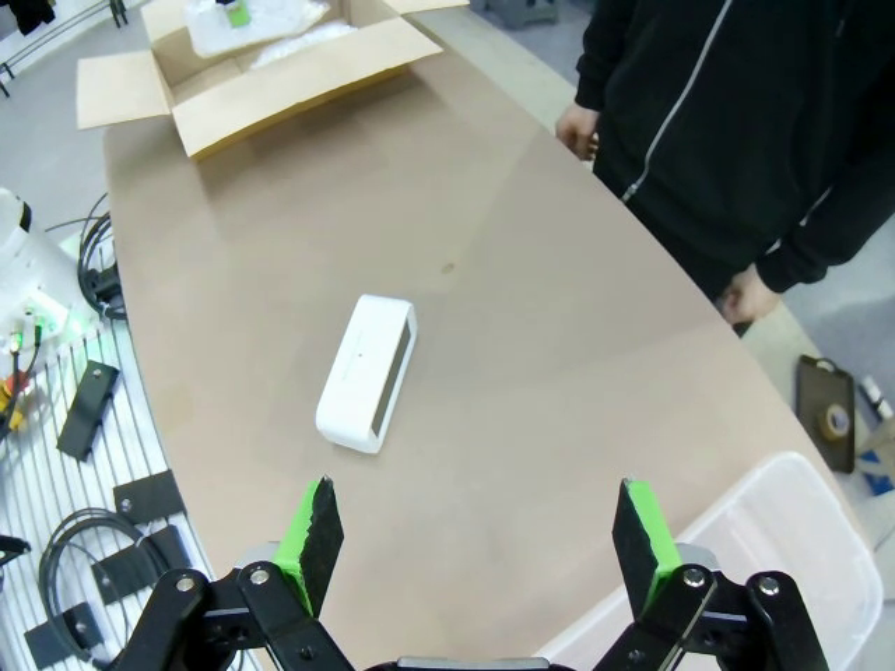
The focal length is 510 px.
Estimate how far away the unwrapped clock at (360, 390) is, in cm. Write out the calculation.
True size ≈ 13.8 cm
Endpoints: (342, 446), (392, 298)
Apparent size = √((392 − 342)² + (446 − 298)²) = 156 px
Depth = focal length × true size / apparent size = 510 × 13.8 / 156 = 45.1 cm
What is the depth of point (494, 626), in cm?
39.6
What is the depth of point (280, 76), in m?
0.553
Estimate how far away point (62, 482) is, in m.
0.574
